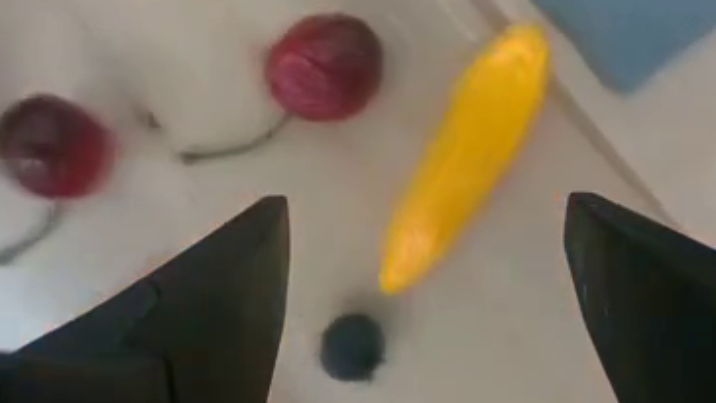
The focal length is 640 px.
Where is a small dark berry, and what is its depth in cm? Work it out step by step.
Pixel: (353, 345)
Endpoints: (352, 313), (352, 380)
Size in the image = 380 - 313 = 67 px
Actual size ~ 1.5 cm
Depth = focal length * actual size / size in the image = 640 * 1.5 / 67 = 14.3 cm
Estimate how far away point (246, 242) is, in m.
0.09
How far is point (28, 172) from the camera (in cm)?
13.4
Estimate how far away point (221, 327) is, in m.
0.07
